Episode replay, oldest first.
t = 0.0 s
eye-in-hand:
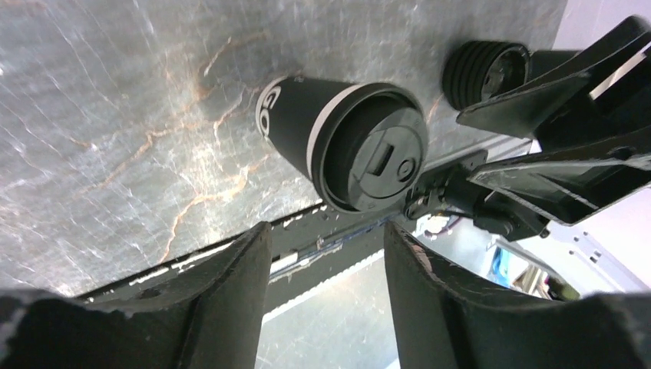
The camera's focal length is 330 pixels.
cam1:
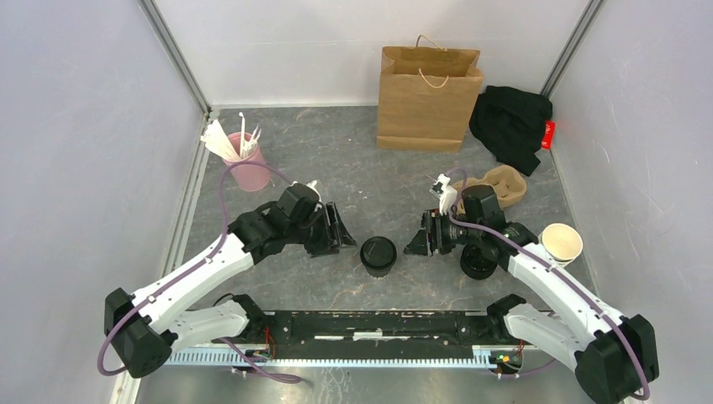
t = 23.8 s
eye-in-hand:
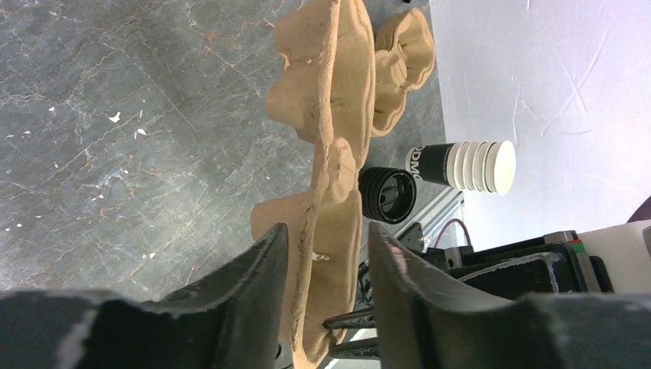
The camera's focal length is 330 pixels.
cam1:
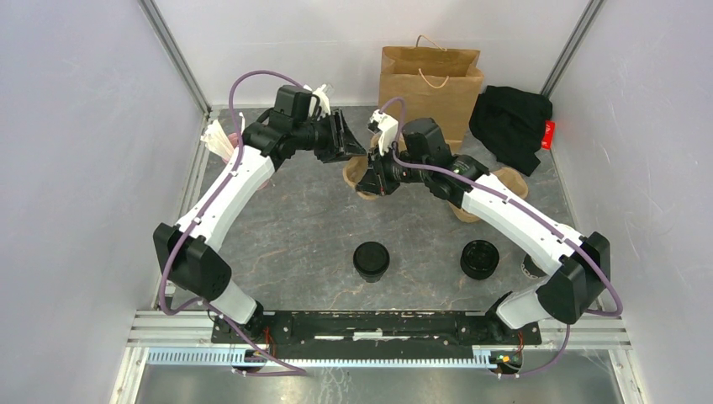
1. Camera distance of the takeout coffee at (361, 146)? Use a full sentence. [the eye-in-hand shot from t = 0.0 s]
Looking through the camera, the takeout coffee at (361, 146) is about 18.8 cm away.
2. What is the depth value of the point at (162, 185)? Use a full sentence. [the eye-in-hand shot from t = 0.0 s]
The point at (162, 185) lies at roughly 25.2 cm from the camera.
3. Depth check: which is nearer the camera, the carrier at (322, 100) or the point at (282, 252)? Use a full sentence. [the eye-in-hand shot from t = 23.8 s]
From the camera's viewpoint, the closer of the carrier at (322, 100) and the point at (282, 252) is the point at (282, 252).
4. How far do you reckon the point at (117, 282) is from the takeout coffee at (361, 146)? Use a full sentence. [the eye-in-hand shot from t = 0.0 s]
The takeout coffee at (361, 146) lies at a distance from the point at (117, 282) of about 22.3 cm.
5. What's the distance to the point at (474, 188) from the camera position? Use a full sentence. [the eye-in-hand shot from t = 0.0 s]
The photo places the point at (474, 188) at a depth of 47.2 cm.
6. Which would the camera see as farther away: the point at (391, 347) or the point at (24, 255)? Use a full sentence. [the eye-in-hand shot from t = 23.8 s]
For the point at (391, 347) versus the point at (24, 255), the deeper object is the point at (24, 255).
